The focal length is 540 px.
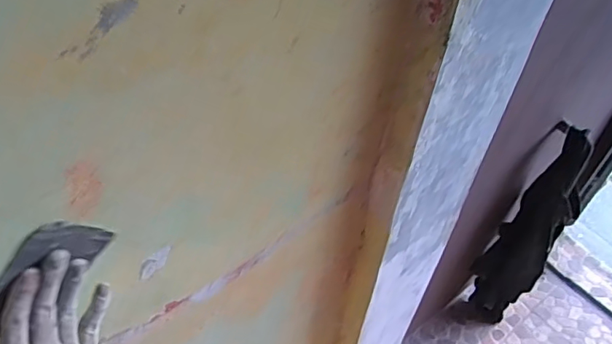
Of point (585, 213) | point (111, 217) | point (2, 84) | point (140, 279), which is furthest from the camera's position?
point (585, 213)

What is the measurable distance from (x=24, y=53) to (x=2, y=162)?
0.237 feet

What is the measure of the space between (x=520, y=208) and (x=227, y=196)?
3.280 ft

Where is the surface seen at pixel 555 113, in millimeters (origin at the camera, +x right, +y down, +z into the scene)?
(496, -117, 1078)

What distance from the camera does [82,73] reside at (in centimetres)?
33.0

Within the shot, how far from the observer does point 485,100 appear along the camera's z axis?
685 millimetres

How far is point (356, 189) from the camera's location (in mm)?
693

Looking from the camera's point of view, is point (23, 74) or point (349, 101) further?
point (349, 101)

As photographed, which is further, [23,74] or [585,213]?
[585,213]

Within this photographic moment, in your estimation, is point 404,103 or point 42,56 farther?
point 404,103

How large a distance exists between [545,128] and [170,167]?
2.880ft

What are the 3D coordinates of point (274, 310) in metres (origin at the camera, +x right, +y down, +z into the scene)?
(-0.046, 0.201, 0.791)

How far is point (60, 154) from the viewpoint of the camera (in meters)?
0.360

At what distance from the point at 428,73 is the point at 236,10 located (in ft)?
0.786

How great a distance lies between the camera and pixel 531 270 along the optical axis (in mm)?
1358

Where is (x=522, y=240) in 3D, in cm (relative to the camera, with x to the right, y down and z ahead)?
(52.9, 16.8, 132.4)

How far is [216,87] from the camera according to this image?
0.414m

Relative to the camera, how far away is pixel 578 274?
1.690 metres

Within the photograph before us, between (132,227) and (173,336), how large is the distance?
230 millimetres

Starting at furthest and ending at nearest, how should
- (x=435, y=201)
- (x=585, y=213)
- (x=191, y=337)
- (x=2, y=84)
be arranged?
(x=585, y=213), (x=435, y=201), (x=191, y=337), (x=2, y=84)

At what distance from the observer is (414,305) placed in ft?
3.802

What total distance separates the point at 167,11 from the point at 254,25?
0.246ft

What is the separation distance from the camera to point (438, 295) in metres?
1.540
